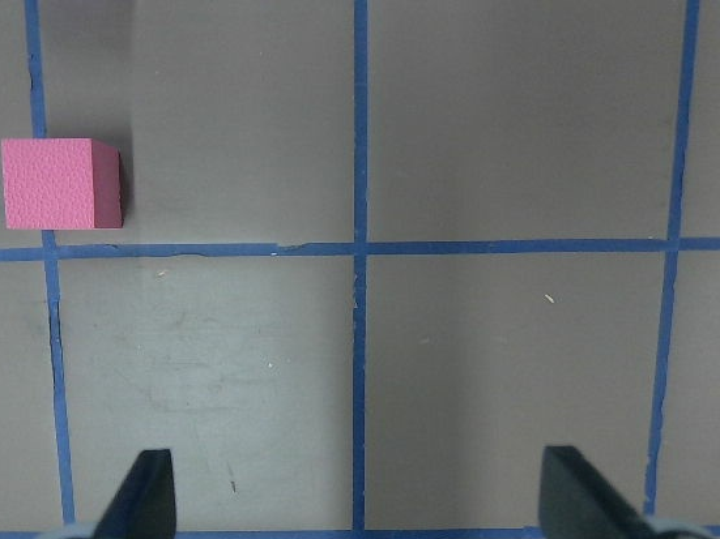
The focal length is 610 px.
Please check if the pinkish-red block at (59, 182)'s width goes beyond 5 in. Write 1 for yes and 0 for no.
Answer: 0
